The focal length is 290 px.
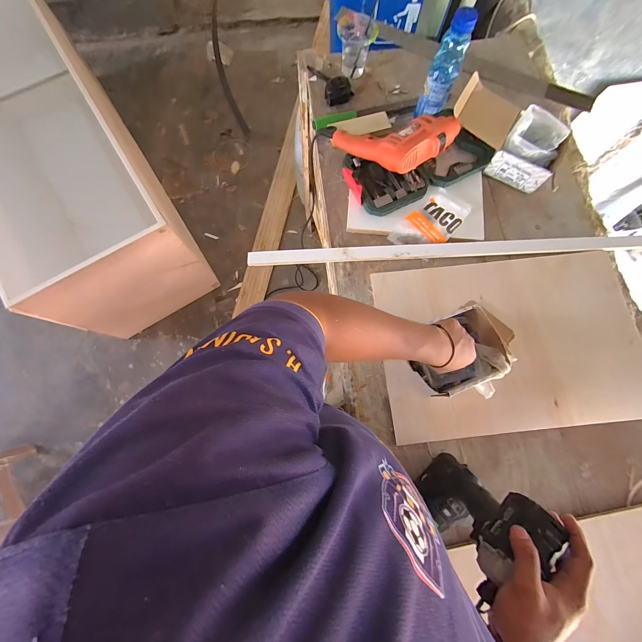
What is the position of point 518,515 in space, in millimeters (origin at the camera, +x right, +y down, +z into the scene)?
(231, 227, 334)

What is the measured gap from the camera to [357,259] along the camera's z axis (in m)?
0.628

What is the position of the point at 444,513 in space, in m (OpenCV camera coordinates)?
(0.204, 0.318, 0.473)

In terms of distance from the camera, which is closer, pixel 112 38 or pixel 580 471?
pixel 580 471

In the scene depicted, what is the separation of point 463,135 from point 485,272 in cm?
32.7

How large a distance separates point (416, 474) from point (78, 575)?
1.925 feet

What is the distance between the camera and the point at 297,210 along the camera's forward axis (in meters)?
1.566

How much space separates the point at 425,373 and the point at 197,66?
235.4 centimetres

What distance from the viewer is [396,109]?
724mm

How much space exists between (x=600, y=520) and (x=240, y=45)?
2.728 metres

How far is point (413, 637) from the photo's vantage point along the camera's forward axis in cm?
11.9

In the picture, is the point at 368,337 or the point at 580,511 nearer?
the point at 368,337

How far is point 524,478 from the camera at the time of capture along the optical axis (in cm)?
55.0

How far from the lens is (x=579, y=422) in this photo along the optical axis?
0.558 m

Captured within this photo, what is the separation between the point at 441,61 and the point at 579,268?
1.699 feet

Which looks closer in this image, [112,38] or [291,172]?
[291,172]

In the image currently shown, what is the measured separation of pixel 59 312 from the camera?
3.327 ft

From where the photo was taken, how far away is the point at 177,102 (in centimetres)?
173.8

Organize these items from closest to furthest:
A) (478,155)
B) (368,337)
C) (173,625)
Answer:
(173,625) → (368,337) → (478,155)

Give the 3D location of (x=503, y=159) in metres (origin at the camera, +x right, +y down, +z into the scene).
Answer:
(0.403, -0.359, 0.635)

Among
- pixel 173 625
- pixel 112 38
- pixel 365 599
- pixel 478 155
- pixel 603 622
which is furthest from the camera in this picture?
pixel 112 38

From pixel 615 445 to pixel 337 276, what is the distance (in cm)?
63.4

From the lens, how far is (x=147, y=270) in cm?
108.3
